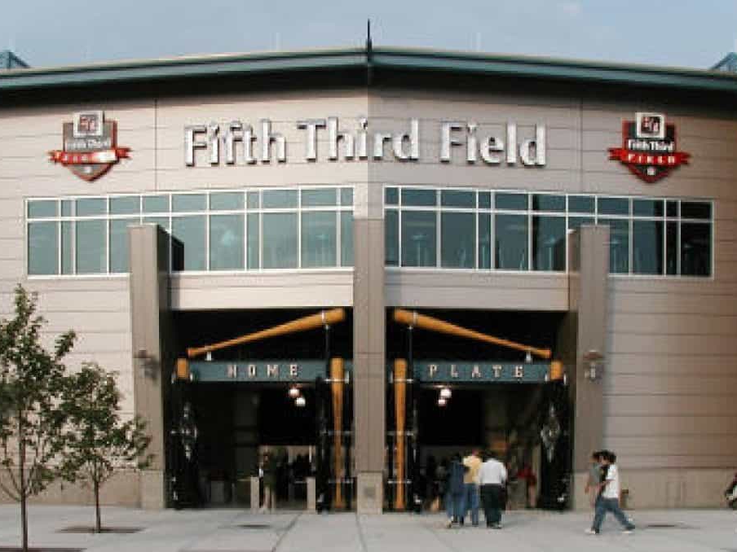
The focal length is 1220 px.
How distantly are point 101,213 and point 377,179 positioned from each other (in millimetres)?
7838

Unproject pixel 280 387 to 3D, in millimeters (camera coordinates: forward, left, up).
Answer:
(38561, 2778, -3527)

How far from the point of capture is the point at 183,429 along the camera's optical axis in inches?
1282

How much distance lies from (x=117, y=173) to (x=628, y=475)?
16.2 metres

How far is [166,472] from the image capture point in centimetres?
3212

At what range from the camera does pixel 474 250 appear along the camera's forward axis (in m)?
32.6

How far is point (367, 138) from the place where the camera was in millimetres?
32062

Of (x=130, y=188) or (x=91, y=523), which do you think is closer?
(x=91, y=523)

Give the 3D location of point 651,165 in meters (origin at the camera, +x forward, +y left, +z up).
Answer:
(33.54, -7.81, 3.04)

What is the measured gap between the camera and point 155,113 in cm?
3340

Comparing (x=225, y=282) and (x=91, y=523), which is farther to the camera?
(x=225, y=282)

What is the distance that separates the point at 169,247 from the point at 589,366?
38.0 ft

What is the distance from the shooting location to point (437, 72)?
32.2m

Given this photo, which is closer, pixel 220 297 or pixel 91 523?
pixel 91 523

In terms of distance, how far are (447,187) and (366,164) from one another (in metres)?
2.27

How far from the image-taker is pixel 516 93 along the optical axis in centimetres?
3294

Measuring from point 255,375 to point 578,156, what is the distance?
10560 mm

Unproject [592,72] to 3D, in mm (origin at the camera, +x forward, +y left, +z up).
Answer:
(32567, -5990, 5444)

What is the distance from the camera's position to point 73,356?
33.8 metres

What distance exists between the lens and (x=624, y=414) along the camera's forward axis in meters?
33.0

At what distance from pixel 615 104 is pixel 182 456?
49.8ft
